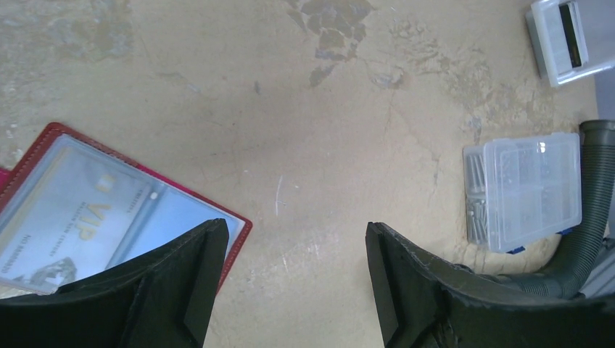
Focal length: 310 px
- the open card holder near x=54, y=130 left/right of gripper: Left
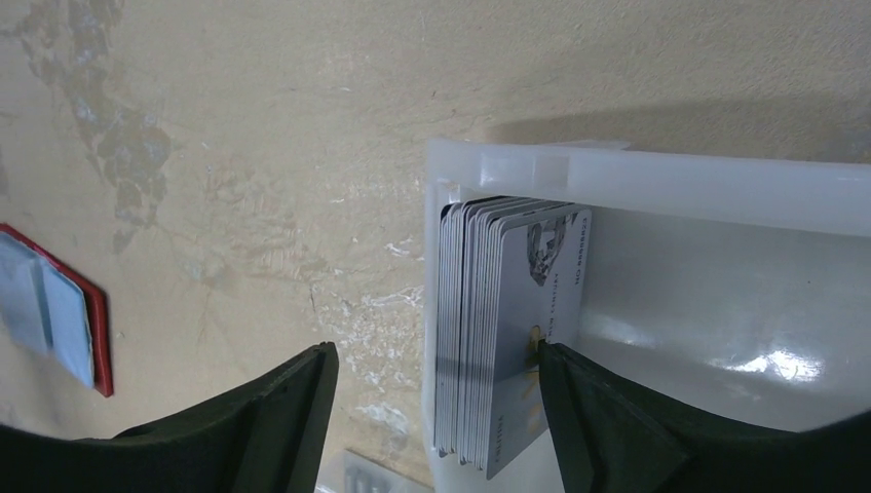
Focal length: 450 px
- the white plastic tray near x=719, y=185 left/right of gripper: Right
